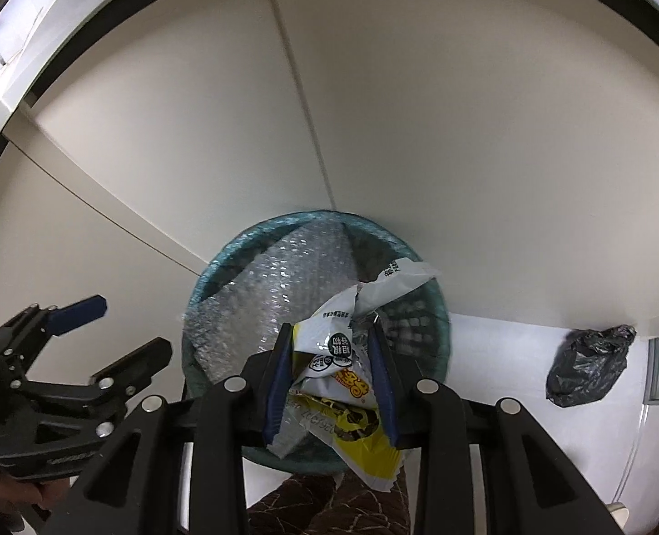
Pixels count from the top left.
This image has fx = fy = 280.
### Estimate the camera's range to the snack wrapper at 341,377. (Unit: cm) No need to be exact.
10 cm or so.

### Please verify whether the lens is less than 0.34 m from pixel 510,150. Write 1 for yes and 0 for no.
1

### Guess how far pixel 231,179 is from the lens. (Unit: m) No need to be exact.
0.29 m from the camera.

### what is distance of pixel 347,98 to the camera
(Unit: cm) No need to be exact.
Roughly 16 cm from the viewpoint.

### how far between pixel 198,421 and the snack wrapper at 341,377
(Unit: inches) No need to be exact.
Estimated: 2 in.

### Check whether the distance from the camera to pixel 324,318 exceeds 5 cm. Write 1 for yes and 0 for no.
1

